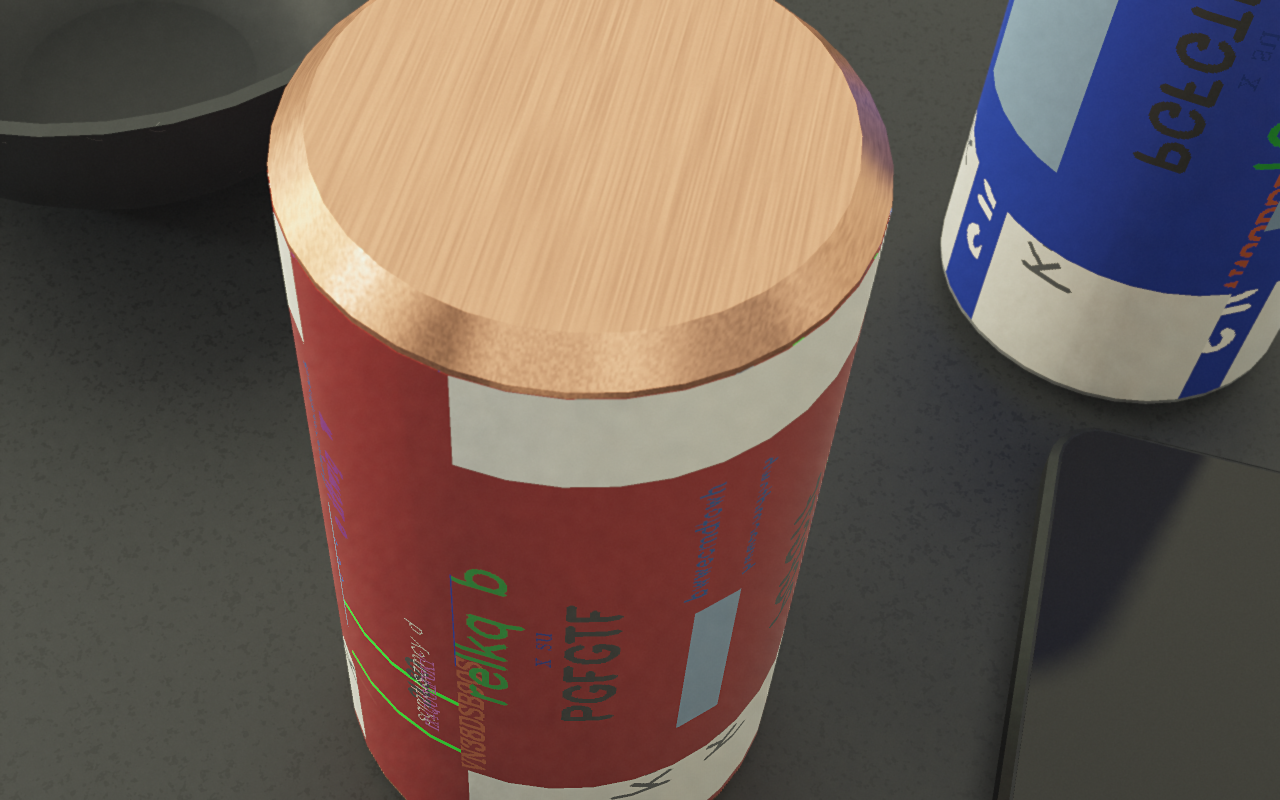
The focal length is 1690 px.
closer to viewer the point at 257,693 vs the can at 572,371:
The can at 572,371.
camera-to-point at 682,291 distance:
16 cm.
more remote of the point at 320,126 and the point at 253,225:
The point at 253,225.
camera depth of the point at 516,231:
17 cm.
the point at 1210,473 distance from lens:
29 cm.
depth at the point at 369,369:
17 cm.
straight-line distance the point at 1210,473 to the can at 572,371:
17 cm.
